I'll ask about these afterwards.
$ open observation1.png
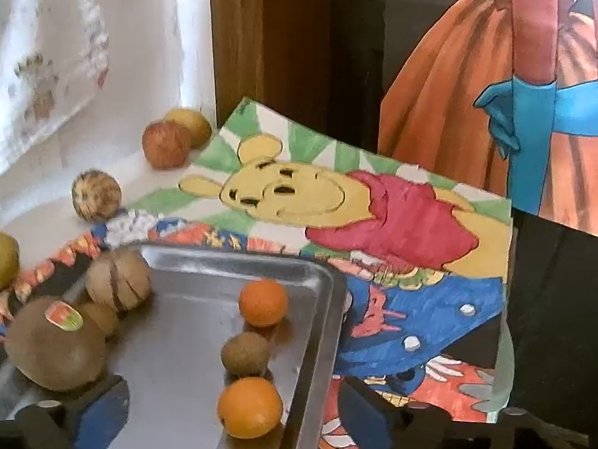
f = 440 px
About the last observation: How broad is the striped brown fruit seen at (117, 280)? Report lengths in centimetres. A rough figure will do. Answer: Approximately 5 cm.
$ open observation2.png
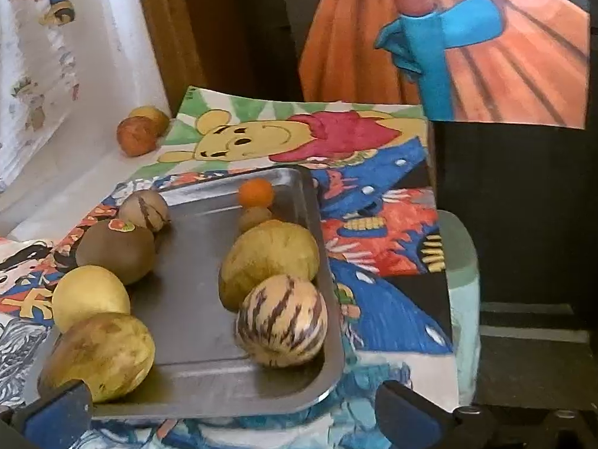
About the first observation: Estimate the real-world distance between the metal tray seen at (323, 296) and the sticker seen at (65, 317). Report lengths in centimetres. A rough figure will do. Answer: Estimated: 17 cm.
